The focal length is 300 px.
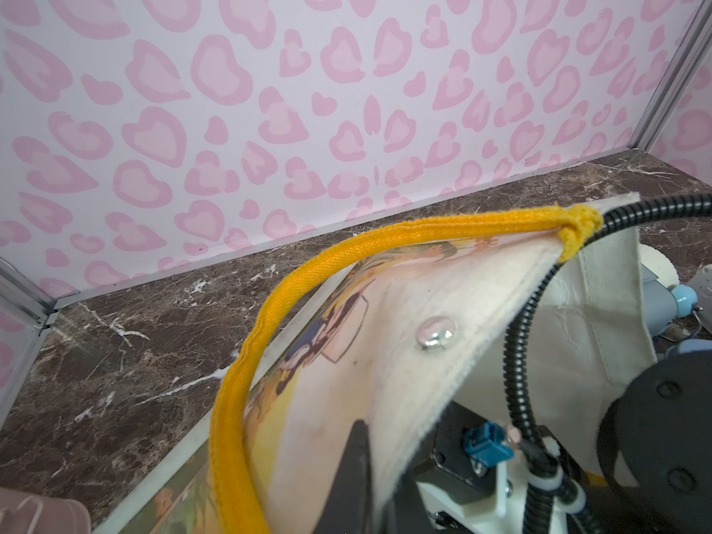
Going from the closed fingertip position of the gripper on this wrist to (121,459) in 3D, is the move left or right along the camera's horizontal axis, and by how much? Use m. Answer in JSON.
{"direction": "left", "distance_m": 0.256}

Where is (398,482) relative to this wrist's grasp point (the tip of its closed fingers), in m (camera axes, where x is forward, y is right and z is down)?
(-0.029, 0.004, -0.005)

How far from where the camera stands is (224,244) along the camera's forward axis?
55.2 centimetres

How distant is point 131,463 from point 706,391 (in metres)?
0.455

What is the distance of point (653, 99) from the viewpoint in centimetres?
57.1

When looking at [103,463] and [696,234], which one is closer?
[103,463]

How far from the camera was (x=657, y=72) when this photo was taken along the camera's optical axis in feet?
1.763

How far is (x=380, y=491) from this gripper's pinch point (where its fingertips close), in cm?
3.2

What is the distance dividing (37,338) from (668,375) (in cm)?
68.4

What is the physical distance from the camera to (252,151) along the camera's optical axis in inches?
18.23

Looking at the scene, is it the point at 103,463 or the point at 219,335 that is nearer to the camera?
the point at 103,463

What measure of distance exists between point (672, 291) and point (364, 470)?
1.322 feet

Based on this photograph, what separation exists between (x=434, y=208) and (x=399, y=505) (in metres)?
0.531

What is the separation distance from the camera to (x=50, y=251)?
0.489 meters

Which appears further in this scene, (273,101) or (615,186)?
(615,186)

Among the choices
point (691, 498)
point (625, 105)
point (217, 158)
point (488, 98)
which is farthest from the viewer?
point (625, 105)

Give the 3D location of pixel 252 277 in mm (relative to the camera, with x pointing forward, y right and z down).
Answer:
(491, -165, 16)

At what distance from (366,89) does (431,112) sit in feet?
0.389

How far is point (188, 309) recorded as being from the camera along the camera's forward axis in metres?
0.465

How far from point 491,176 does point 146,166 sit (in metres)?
0.602

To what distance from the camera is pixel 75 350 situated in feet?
1.451

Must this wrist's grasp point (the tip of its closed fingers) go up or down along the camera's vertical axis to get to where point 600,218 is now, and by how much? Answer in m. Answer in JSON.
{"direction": "up", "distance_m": 0.065}

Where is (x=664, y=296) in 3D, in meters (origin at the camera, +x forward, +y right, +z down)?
(0.266, 0.294, 0.026)

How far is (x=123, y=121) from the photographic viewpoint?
0.401 meters

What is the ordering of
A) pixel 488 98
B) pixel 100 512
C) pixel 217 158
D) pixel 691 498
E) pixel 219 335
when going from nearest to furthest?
pixel 691 498
pixel 100 512
pixel 219 335
pixel 217 158
pixel 488 98

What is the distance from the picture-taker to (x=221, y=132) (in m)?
0.436

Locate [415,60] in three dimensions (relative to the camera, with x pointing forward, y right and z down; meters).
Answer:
(0.435, 0.089, -0.286)
